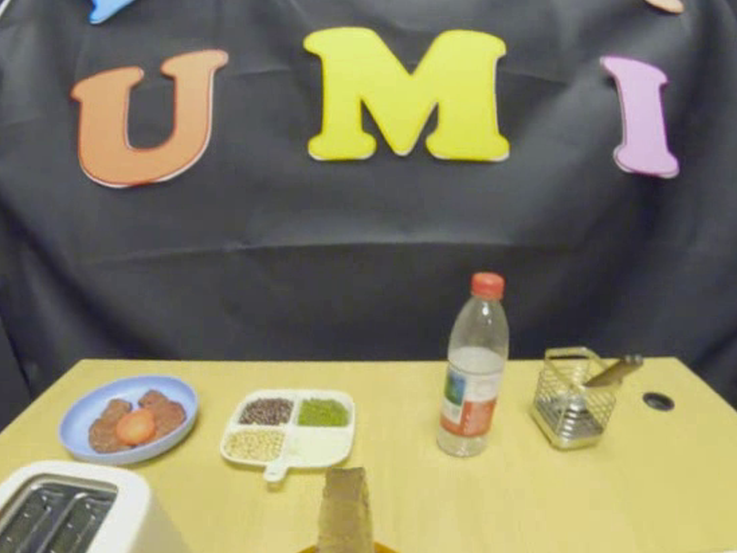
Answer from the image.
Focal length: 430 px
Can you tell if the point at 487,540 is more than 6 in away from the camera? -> Yes.
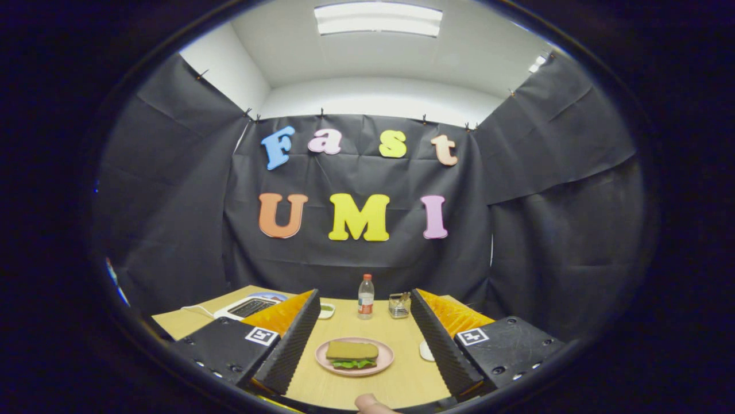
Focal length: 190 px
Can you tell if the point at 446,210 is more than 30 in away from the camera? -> Yes.
